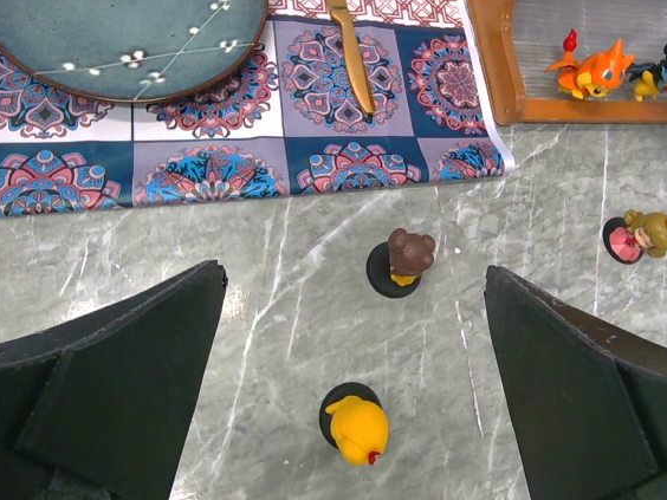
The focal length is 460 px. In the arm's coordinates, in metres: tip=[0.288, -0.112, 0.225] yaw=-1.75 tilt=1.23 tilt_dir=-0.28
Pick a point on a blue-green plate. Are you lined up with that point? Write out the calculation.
Blue-green plate: pixel (109, 15)
Going straight down, the gripper lands at: (289, 335)
Gap right in the image ≈ -0.163 m
Gap up in the image ≈ 0.241 m
Image right, in the arm's axes = (cos(yaw), sin(yaw)) = (cos(-1.75), sin(-1.75)) = (-0.178, -0.984)
Image up, in the arm's axes = (-sin(yaw), cos(yaw)) = (0.984, -0.178)
Move = gap right · image right + gap up · image up = -0.163 · (-0.178, -0.984) + 0.241 · (0.984, -0.178) = (0.266, 0.117) m
New position = tip + move = (0.288, -0.112) + (0.266, 0.117) = (0.554, 0.005) m
Distance to move = √(0.266² + 0.117²) = 0.291 m
Lined up (within 0.02 m)? 0.291 ≥ 0.02, so no
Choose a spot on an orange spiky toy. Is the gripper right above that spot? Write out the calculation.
Orange spiky toy: pixel (593, 77)
Going straight down, the gripper lands at: (289, 335)
Gap right in the image ≈ 0.241 m
Gap up in the image ≈ 0.220 m
Image right, in the arm's axes = (cos(yaw), sin(yaw)) = (cos(-1.75), sin(-1.75)) = (-0.178, -0.984)
Image up, in the arm's axes = (-sin(yaw), cos(yaw)) = (0.984, -0.178)
Move = gap right · image right + gap up · image up = 0.241 · (-0.178, -0.984) + 0.220 · (0.984, -0.178) = (0.174, -0.276) m
New position = tip + move = (0.288, -0.112) + (0.174, -0.276) = (0.462, -0.388) m
Distance to move = √(0.174² + (-0.276)²) = 0.326 m
Lined up (within 0.02 m)? 0.326 ≥ 0.02, so no
